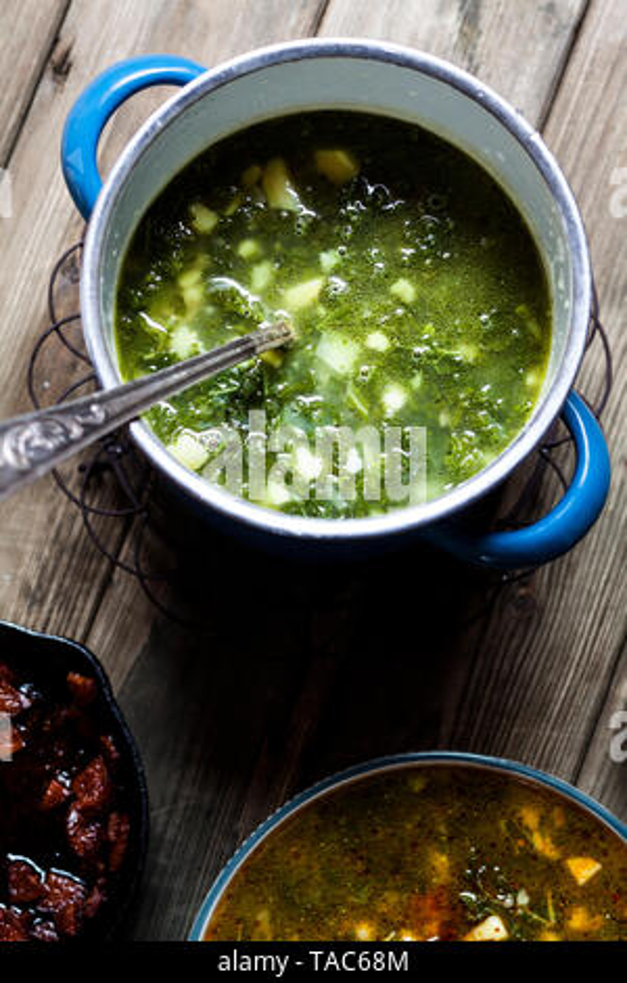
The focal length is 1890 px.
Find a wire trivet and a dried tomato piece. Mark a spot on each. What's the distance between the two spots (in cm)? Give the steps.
Wire trivet: pixel (141, 477), depth ≈ 85.3 cm
Dried tomato piece: pixel (63, 902), depth ≈ 81.8 cm
Offset across the image ≈ 18.6 cm
Depth offset = 85.3 − 81.8 = 3.5 cm
Straight-line distance = √(offset across the image² + depth offset²) = √(18.6² + 3.5²) = 18.9 cm
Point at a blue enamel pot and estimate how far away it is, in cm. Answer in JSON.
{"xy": [389, 99], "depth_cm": 74.7}
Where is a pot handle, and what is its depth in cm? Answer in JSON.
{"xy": [554, 519], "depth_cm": 74.3}
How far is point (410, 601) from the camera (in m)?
0.850
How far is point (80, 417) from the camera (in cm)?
61.5
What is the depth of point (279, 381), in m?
0.747
